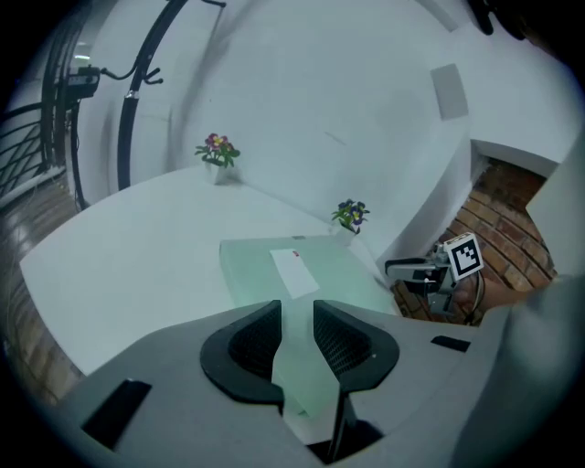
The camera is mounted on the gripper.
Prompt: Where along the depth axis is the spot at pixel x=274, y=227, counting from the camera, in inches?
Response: Approximately 15.0 inches.

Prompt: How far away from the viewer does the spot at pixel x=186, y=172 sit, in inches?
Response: Depth: 14.9 inches.

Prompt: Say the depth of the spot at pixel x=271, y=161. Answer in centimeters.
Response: It's 47.4 centimeters away.

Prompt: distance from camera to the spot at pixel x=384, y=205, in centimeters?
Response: 55.3 centimeters.

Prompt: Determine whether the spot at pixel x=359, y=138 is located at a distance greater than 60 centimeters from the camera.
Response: No

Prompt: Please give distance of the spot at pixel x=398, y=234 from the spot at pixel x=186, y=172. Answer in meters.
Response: approx 0.803 meters

